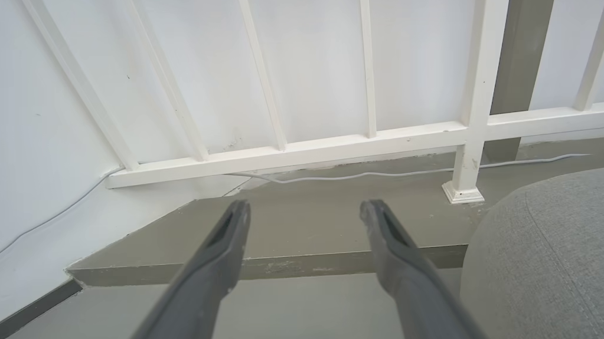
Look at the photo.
<question>What distance separates the spot at pixel (45, 39) from the camera?
A) 2294 mm
B) 561 mm
C) 277 mm
D) 1134 mm</question>
<answer>B)</answer>
<question>hey which is further back, the spot at pixel (587, 234) or the spot at pixel (294, 176)
A) the spot at pixel (587, 234)
B) the spot at pixel (294, 176)</question>
<answer>B)</answer>
<question>Find the depth of the spot at pixel (91, 209).
A) 711 mm
B) 1144 mm
C) 441 mm
D) 1842 mm</question>
<answer>A)</answer>
<question>Please compute the straight-line distance between the spot at pixel (587, 234) and the spot at pixel (91, 209).
A) 1872 mm
B) 914 mm</question>
<answer>B)</answer>
<question>Is the spot at pixel (566, 178) less than 200 mm out from the lens?
A) Yes
B) No</question>
<answer>B)</answer>
